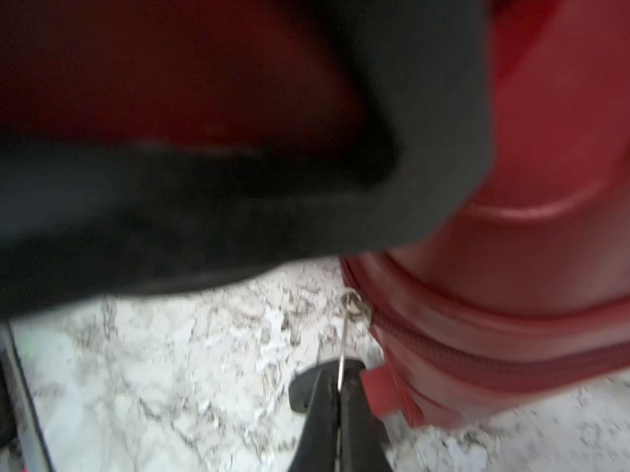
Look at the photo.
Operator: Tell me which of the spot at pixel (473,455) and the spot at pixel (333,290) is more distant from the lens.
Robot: the spot at pixel (333,290)
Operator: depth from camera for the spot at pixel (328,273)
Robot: 11.1 in
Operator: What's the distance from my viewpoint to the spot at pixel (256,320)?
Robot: 10.4 in
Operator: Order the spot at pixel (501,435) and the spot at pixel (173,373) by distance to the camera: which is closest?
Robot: the spot at pixel (501,435)
